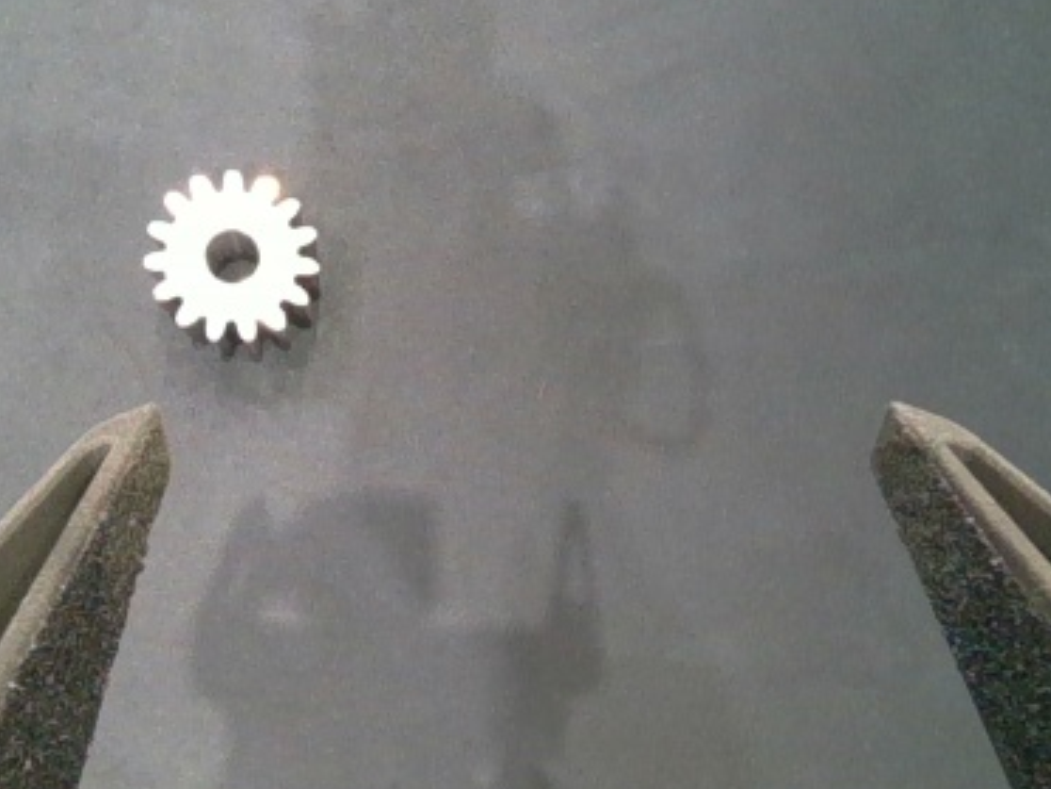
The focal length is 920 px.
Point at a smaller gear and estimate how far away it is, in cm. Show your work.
Location: (233, 264)
Opposite edges: (226, 336), (238, 169)
Apparent size = √((238 - 226)² + (336 - 169)²) = 167 px
Physical size ≈ 4.8 cm
Distance from the camera = focal length × physical size / apparent size = 920 × 4.8 / 167 = 26.4 cm
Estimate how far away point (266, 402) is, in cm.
29.6
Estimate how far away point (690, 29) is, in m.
0.314
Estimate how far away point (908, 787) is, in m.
0.321
